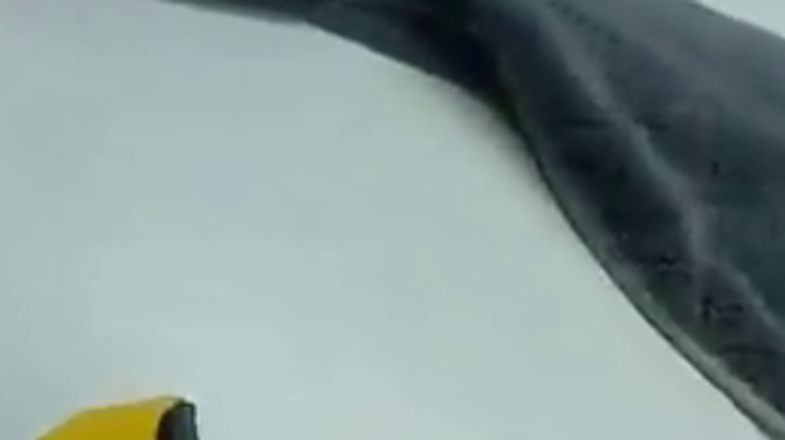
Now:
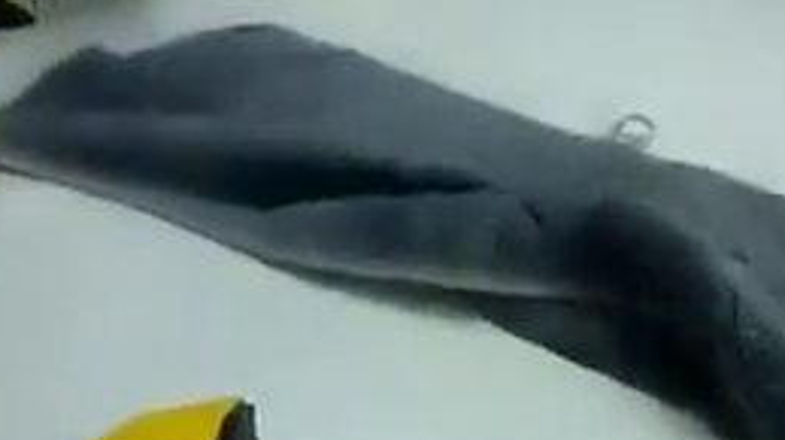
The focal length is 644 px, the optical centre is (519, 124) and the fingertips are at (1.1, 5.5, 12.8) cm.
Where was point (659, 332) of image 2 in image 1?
[459, 35]
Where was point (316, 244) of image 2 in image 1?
out of view
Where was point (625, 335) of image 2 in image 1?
[427, 34]
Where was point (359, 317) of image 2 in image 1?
[204, 19]
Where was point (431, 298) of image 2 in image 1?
[267, 7]
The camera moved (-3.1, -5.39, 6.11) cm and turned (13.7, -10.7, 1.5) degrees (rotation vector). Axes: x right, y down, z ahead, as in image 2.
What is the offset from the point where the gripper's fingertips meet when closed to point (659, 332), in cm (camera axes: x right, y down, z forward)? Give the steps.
Same point in image 1: (459, 35)
Lens distortion: too large to triangulate
Estimated depth: about 23.7 cm
Right of the camera: about 5.4 cm
Down from the camera: about 8.1 cm
Offset = (right, down, depth) - fingertips = (5.4, 8.1, 23.7) - (1.1, 5.5, 12.8) = (4.3, 2.6, 10.9) cm
Would the fingertips close on that exact spot? no
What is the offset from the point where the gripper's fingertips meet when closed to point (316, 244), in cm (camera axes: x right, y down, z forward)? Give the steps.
Same point in image 1: out of view, so can't triangulate
Estimated depth: about 27.2 cm
Right of the camera: about -9.0 cm
Down from the camera: about 5.3 cm
Offset = (right, down, depth) - fingertips = (-9.0, 5.3, 27.2) - (1.1, 5.5, 12.8) = (-10.1, -0.2, 14.4) cm
Would the fingertips close on that exact spot? no
